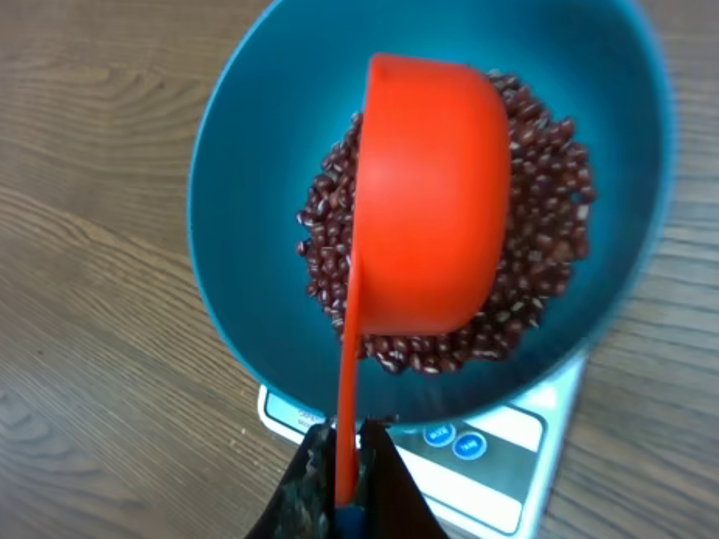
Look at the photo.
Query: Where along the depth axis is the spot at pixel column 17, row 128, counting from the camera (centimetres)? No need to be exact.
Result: 46
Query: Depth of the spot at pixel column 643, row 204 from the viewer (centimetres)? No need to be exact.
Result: 14
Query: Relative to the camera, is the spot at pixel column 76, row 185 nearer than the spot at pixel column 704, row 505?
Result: Nope
